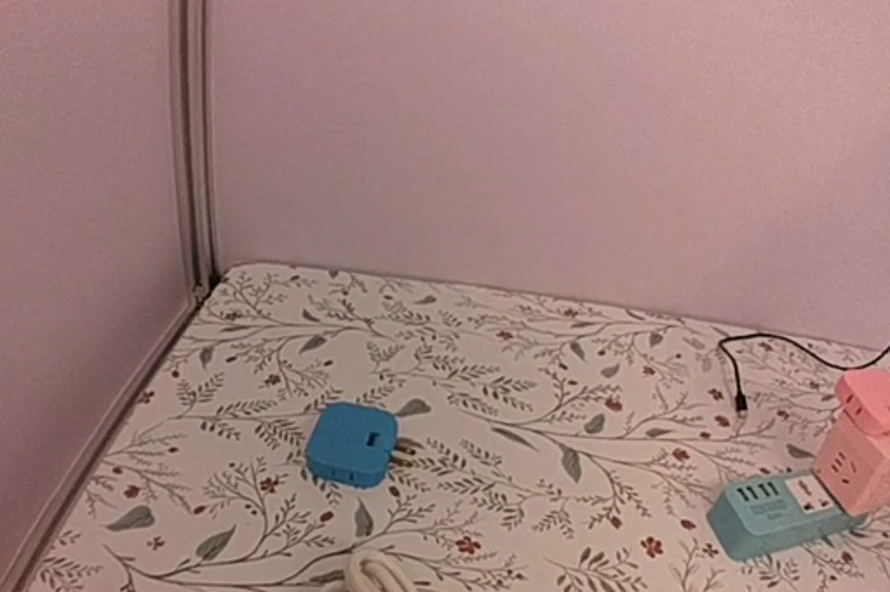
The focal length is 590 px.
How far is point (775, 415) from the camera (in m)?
0.502
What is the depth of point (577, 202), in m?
0.575
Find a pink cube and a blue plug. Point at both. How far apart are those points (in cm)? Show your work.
Pink cube: pixel (863, 469), depth ≈ 34.6 cm
Blue plug: pixel (352, 443), depth ≈ 40.6 cm
Difference in the image plane ≈ 36.8 cm
Depth difference = 40.6 - 34.6 = 6.0 cm
Distance = sqrt(difference in the image plane^2 + depth difference^2) = sqrt(36.8^2 + 6.0^2) = 37.3 cm
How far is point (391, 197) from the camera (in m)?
0.589
